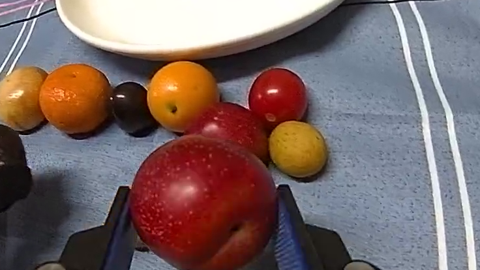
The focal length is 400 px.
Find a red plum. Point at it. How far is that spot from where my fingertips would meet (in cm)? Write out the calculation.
Where the fingertips would meet: at (210, 206), depth ≈ 12.9 cm
Red plum: at (203, 205), depth ≈ 9.7 cm
Forward = object depth - fingertip depth = 9.7 - 12.9 = -3.2 cm
Right of the fingertips ≈ -0.2 cm
Down from the fingertips ≈ -0.9 cm
Total distance = √(forward² + right² + down²) = √((-3.2)² + (-0.2)² + (-0.9)²) = 3.3 cm
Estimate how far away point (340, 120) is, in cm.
19.7
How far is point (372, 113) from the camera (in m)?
0.194
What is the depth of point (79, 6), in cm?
29.6
